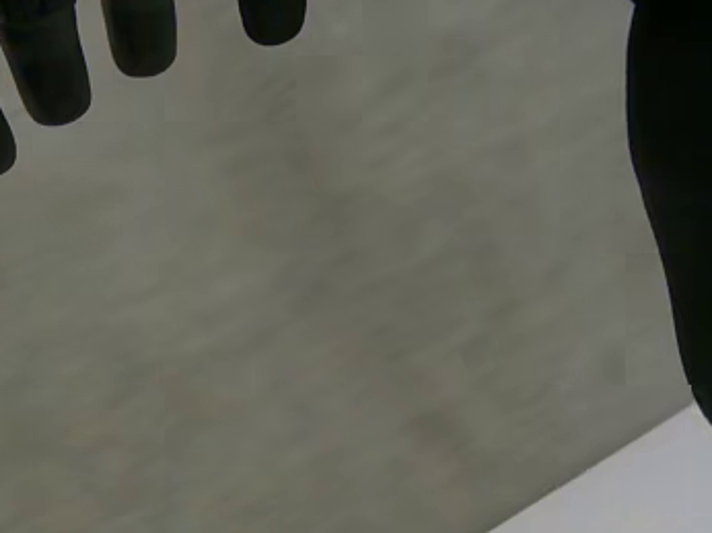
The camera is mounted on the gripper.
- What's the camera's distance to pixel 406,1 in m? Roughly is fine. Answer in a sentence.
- Pixel 406,1 appears at a camera distance of 0.72 m.
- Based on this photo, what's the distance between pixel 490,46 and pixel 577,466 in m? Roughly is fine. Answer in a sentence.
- From pixel 490,46 to pixel 577,466 it is 0.38 m.
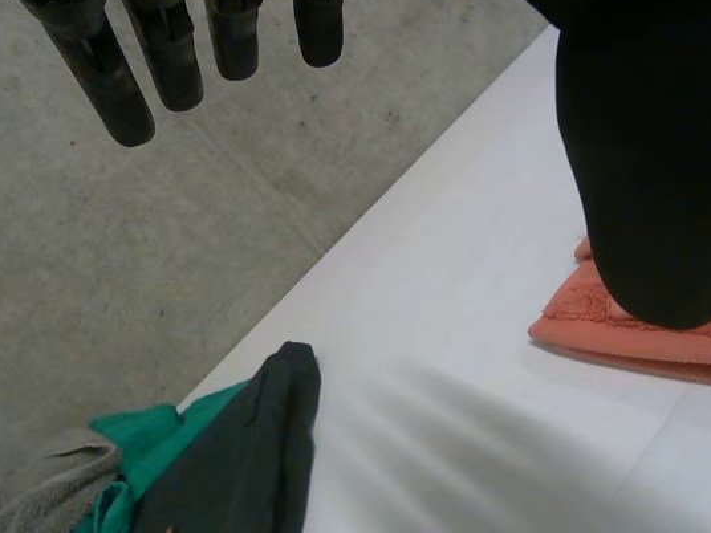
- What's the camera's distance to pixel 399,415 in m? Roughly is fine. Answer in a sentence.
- Pixel 399,415 appears at a camera distance of 0.33 m.
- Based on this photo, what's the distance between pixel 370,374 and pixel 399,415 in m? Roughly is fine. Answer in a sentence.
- From pixel 370,374 to pixel 399,415 it is 0.06 m.
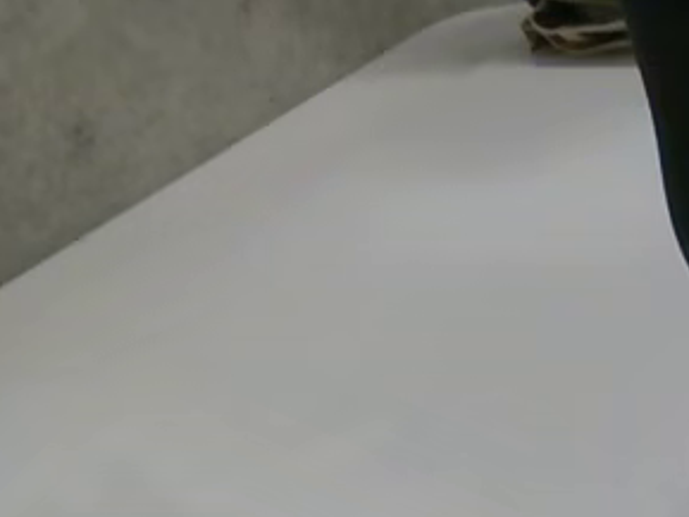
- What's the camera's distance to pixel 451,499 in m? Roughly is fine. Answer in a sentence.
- Pixel 451,499 appears at a camera distance of 0.32 m.
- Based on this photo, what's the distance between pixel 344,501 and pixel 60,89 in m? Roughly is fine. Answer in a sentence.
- From pixel 344,501 to pixel 60,89 it is 0.49 m.
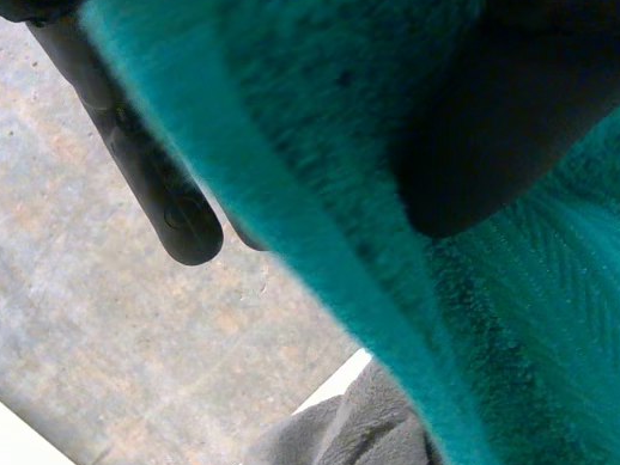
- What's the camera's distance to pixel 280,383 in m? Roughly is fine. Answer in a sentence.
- Pixel 280,383 appears at a camera distance of 0.62 m.
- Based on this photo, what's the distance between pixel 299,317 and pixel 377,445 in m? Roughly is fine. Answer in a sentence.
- From pixel 299,317 to pixel 377,445 it is 0.33 m.
